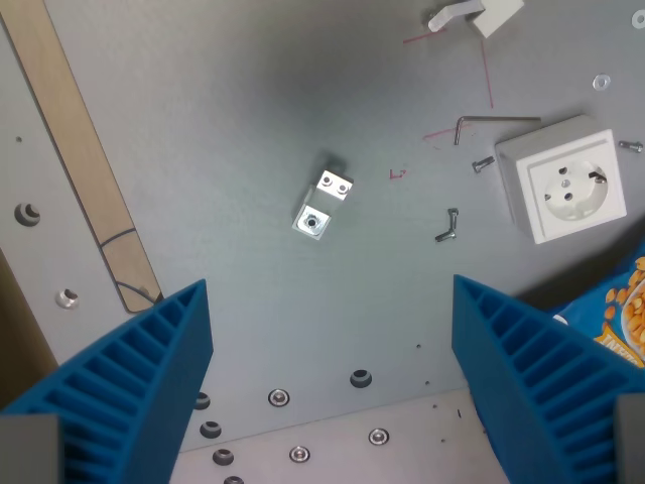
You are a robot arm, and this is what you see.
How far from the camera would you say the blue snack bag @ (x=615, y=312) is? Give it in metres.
0.387 metres.
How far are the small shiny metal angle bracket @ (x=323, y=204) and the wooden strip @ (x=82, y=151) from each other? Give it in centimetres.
Best guess: 15.3 centimetres.
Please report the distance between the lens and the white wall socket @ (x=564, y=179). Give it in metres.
I'd say 0.367 metres.
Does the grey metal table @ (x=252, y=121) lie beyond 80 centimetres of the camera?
No
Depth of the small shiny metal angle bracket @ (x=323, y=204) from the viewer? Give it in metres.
Roughly 0.388 metres.
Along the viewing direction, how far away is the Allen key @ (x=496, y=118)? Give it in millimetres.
It's roughly 380 millimetres from the lens.
